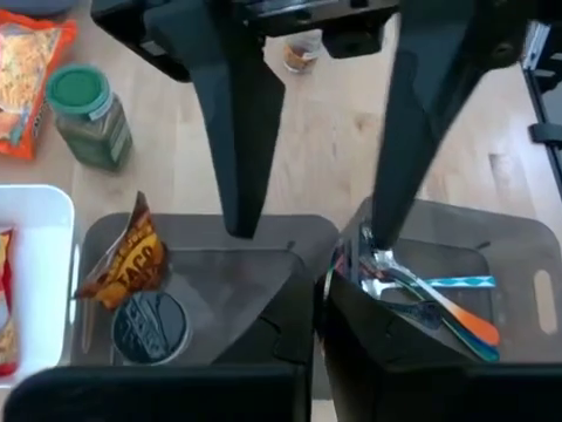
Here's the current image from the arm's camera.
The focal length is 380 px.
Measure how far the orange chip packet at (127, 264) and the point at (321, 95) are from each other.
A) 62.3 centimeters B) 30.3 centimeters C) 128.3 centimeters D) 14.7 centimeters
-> B)
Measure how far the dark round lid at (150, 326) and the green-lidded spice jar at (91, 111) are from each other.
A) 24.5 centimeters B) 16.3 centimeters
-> B)
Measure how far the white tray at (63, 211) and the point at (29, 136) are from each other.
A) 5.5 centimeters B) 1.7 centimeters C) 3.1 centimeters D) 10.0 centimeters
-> D)
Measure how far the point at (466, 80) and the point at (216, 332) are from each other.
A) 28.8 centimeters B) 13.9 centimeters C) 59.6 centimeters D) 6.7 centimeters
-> A)
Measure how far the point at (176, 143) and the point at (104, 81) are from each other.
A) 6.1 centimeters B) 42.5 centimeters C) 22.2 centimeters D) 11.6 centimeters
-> D)
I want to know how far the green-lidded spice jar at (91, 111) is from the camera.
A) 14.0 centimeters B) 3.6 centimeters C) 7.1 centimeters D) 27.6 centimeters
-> D)
